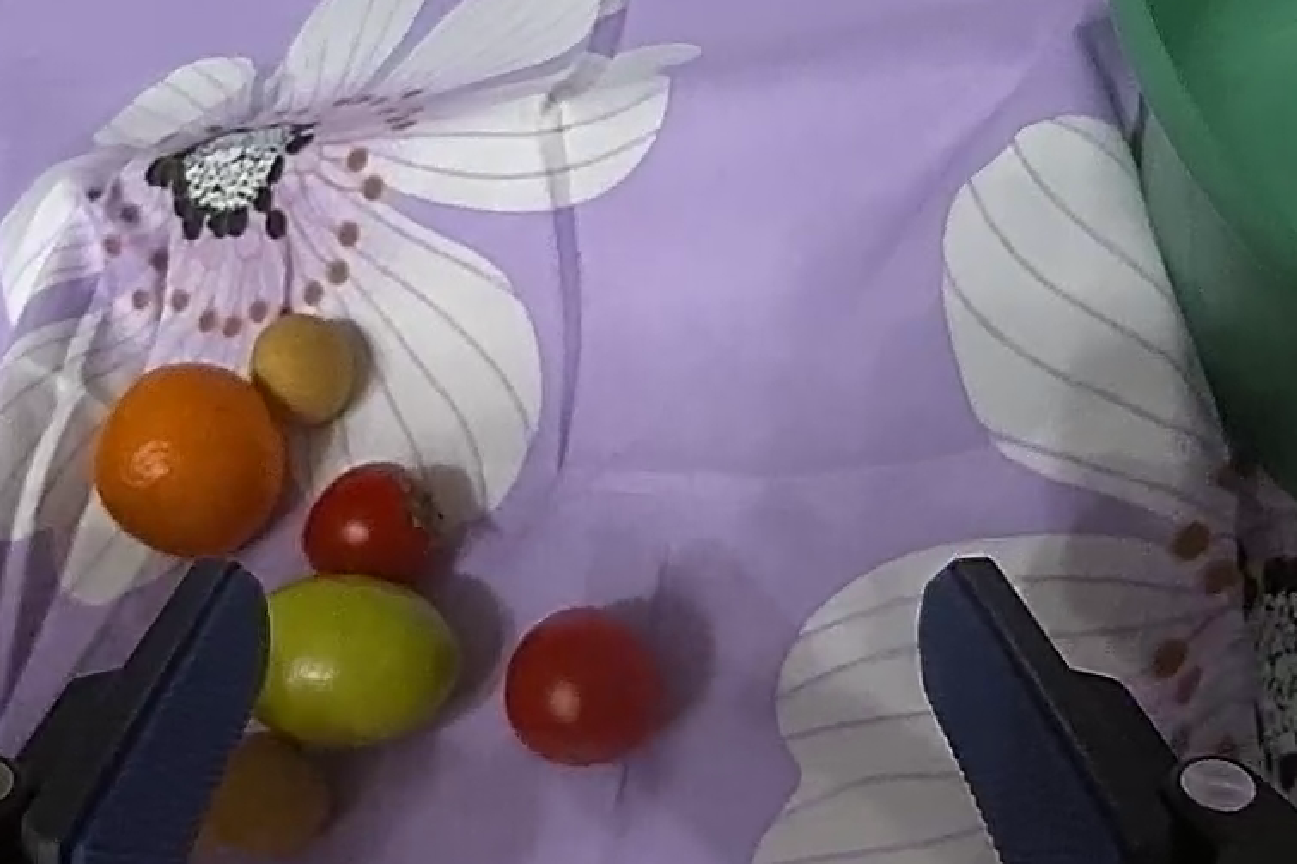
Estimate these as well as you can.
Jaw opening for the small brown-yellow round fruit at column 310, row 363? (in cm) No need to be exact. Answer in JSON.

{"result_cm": 3}

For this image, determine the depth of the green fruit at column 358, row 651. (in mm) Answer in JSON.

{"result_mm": 179}

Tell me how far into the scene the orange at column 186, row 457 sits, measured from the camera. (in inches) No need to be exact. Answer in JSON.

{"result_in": 8}

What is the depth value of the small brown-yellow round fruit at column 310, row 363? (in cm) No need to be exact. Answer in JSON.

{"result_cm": 24}

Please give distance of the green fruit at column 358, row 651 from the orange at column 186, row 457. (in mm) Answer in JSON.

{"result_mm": 64}

